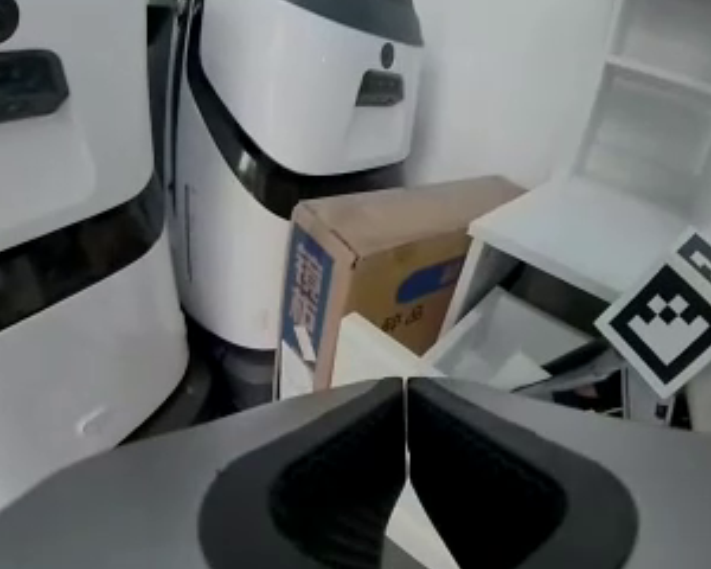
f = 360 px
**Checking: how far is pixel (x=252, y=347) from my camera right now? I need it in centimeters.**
~84.0 cm

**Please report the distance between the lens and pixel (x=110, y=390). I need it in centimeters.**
~56.2 cm

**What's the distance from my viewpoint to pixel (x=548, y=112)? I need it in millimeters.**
~738 mm

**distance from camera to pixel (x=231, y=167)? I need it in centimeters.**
~63.5 cm

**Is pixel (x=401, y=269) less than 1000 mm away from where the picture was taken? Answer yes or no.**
yes

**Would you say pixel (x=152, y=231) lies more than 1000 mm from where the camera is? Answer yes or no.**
no

